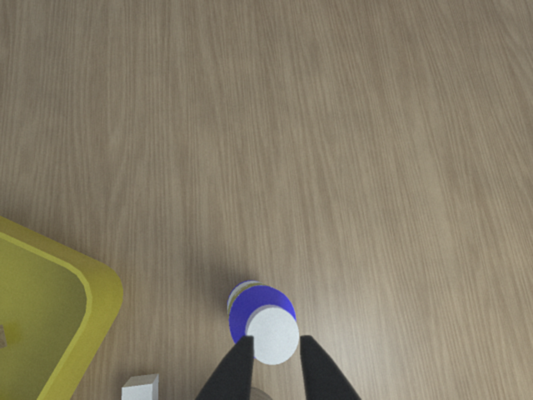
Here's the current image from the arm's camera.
What planar nudge makes the fingers point straight at the block seen at x=141, y=387 in metres? About 0.114 m to the left and 0.132 m down.
Is the gripper currently to the right of point x=373, y=342, so that it must move left? Write 1 for yes and 0 for no. 0
Report the depth value at the bottle. (Unit: metres) 0.161 m.
Up or down in my own frame, to aim at point x=193, y=30? Direction: up.
